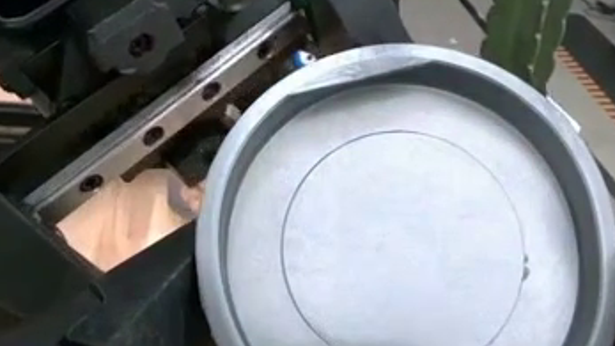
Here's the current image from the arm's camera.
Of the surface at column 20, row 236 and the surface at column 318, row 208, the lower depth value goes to the surface at column 318, row 208.
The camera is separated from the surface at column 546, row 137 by 8.6 centimetres.
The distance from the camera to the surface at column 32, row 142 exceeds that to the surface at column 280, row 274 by 5.7 centimetres.
